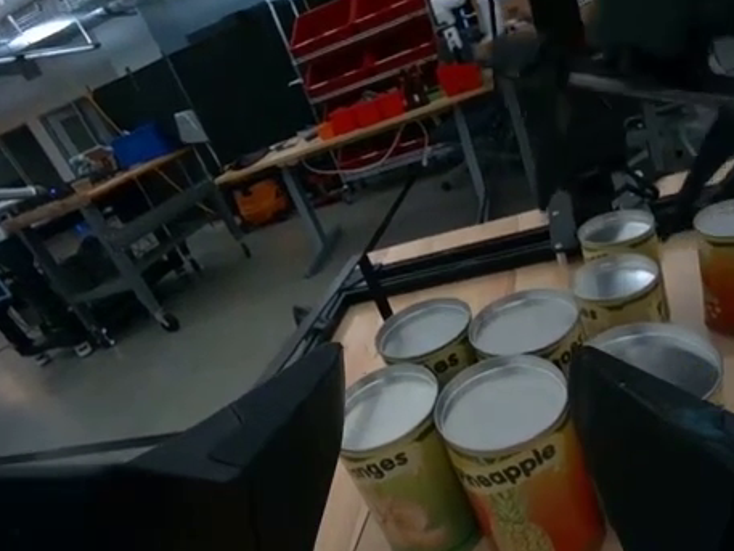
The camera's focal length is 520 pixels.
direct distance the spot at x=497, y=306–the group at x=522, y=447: 11 cm.
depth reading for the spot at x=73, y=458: 256 cm.
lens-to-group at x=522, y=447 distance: 22 cm.
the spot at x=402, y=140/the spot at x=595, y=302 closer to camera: The spot at x=595, y=302.
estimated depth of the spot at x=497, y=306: 32 cm.
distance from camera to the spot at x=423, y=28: 339 cm.
